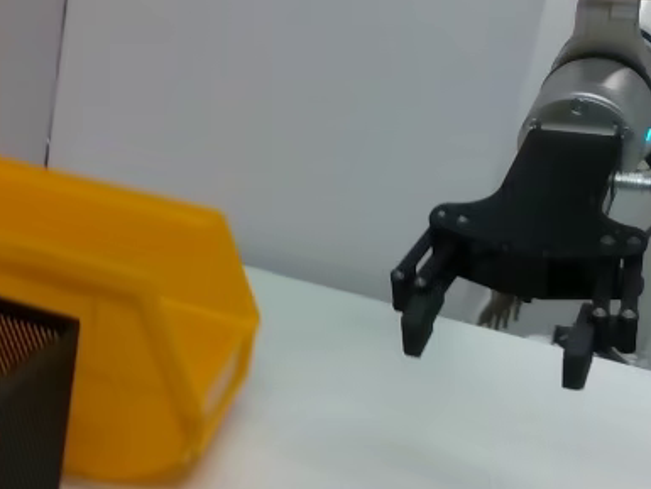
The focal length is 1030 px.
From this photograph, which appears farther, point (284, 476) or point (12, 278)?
point (284, 476)

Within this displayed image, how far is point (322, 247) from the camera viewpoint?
922 mm

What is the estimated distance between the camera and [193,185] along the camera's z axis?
92.6 cm

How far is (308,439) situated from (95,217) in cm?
18.4

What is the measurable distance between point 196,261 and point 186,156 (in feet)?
1.088

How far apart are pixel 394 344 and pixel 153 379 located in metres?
0.328

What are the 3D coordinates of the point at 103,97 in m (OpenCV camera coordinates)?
(-0.198, -0.132, 0.918)

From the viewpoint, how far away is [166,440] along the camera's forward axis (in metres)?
0.504

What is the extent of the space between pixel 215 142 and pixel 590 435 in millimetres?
408

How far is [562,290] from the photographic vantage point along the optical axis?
41.3 centimetres

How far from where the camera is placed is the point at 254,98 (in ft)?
2.950

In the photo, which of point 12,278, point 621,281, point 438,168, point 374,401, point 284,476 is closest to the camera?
point 621,281

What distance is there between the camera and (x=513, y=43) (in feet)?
2.817

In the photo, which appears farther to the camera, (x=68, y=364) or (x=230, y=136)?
(x=230, y=136)

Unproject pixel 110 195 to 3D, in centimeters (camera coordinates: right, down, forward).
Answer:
(-12.7, -2.9, 60.6)

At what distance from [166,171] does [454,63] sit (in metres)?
0.269

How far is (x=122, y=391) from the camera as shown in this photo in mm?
499

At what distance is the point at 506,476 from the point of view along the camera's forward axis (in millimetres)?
625

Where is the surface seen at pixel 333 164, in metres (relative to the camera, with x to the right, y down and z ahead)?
(0.007, -0.070, 0.903)

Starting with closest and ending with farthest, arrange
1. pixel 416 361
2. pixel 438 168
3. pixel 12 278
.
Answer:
pixel 12 278, pixel 416 361, pixel 438 168

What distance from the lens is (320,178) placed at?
2.977 feet

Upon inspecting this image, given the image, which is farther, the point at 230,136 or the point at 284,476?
the point at 230,136

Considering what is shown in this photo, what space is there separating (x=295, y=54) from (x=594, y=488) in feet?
1.446
